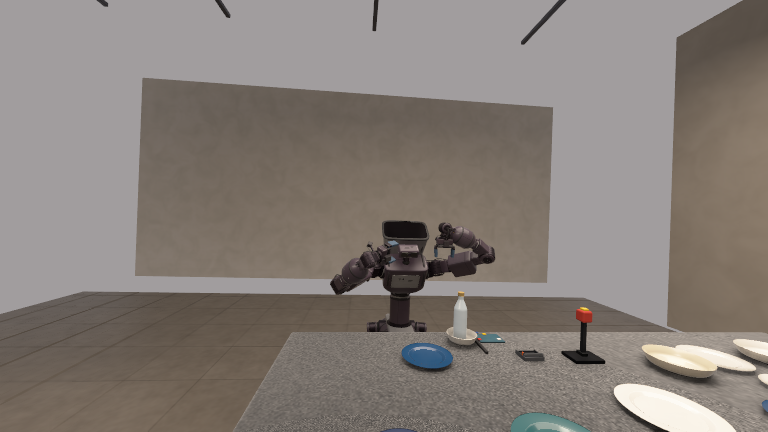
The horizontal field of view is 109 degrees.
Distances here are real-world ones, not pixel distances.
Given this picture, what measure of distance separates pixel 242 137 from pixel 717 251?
8010 millimetres

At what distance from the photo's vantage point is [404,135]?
632.7 centimetres

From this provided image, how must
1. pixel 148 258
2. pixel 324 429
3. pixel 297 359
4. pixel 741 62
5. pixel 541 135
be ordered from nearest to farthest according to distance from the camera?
pixel 324 429
pixel 297 359
pixel 741 62
pixel 148 258
pixel 541 135

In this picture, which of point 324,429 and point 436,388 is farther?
point 436,388

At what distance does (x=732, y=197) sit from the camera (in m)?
3.36

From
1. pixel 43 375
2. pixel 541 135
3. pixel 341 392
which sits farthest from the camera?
pixel 541 135

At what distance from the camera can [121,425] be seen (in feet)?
6.00

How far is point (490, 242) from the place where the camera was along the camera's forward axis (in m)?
6.50

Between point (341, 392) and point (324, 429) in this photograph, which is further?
point (341, 392)

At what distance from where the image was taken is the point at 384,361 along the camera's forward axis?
1.26 m

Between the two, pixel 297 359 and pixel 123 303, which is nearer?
pixel 297 359

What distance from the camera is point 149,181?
587.6 centimetres

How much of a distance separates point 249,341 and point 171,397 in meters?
0.97

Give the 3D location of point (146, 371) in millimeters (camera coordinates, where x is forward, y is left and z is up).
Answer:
(2443, 2096, -1372)

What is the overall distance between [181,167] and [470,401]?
698.6cm

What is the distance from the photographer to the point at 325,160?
20.277 feet

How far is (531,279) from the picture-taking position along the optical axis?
6580 mm

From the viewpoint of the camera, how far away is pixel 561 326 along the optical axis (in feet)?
12.65

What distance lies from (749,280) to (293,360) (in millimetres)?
5011

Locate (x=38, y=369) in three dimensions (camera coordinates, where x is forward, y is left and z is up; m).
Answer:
(2.415, 3.014, -1.339)

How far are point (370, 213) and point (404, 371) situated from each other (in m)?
5.14

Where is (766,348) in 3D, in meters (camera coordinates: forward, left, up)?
(1.468, -2.028, -0.703)

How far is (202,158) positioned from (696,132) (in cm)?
843.9
